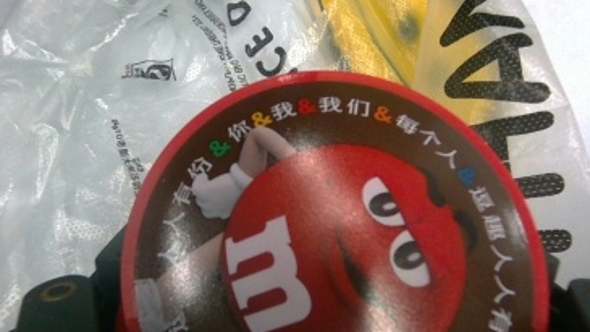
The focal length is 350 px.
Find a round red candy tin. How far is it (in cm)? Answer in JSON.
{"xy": [335, 268], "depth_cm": 4.6}
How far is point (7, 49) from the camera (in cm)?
11.4
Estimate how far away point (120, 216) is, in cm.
13.3
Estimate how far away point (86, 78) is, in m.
0.129
